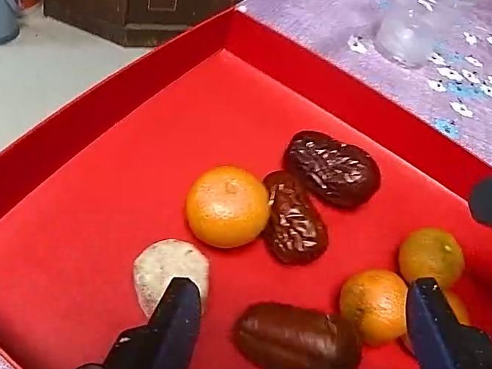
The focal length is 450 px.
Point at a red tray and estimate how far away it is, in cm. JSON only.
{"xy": [31, 249], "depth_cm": 16.0}
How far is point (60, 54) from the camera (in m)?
1.37
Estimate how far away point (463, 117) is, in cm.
36.7
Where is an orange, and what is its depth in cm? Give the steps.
Position in the image: (226, 206)
Opposite edges: (185, 207), (269, 207)
Apparent span = 269 - 185 = 84 px
Actual span ≈ 3.5 cm
Depth = focal length * actual span / apparent span = 450 * 3.5 / 84 = 18.8 cm
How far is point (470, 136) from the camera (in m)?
0.35
